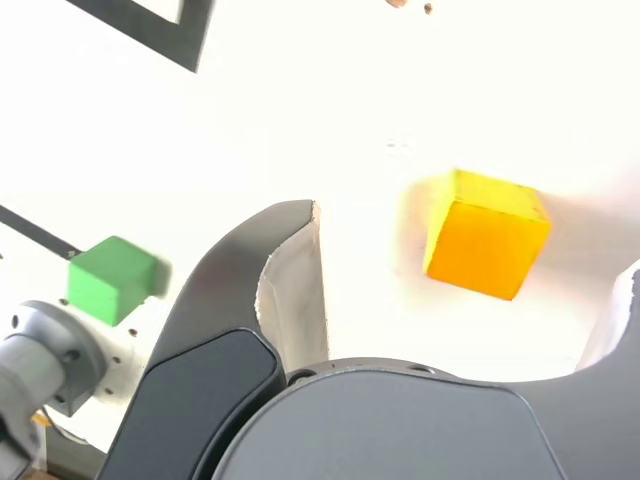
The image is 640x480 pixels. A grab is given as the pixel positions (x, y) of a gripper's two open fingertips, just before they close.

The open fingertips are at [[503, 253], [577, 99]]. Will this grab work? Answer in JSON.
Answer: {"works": false, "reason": "finger_hits_object"}

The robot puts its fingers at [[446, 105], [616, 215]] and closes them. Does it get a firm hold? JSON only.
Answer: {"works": false, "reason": "slips"}

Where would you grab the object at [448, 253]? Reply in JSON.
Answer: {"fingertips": [[414, 207], [549, 239]]}

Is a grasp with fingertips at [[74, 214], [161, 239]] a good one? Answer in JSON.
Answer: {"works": false, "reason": "slips"}

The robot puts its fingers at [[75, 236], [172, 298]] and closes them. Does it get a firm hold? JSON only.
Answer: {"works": true}

